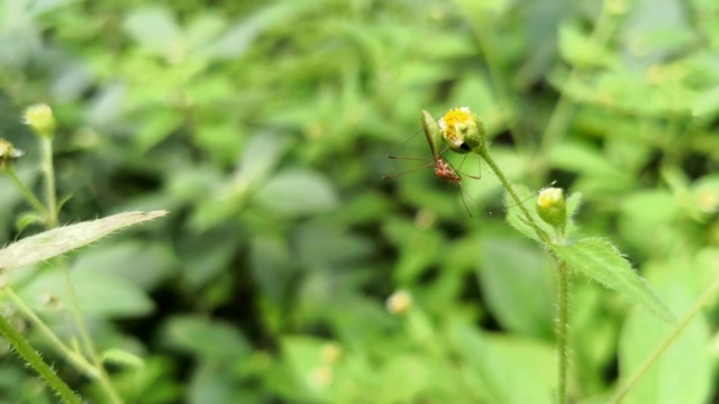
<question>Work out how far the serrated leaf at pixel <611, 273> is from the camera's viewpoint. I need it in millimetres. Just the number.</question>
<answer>137</answer>
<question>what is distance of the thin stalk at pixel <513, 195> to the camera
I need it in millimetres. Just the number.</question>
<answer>139</answer>
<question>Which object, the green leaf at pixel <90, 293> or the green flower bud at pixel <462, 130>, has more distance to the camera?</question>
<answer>green leaf</answer>
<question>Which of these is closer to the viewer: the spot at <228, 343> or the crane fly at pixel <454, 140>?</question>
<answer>crane fly at pixel <454, 140></answer>
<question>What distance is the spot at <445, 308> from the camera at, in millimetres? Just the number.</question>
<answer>320</answer>
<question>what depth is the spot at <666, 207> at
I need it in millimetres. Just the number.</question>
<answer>272</answer>
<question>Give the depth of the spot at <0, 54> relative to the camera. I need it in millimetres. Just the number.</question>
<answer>305</answer>
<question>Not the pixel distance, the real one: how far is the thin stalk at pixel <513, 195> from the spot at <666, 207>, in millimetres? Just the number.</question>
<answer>145</answer>
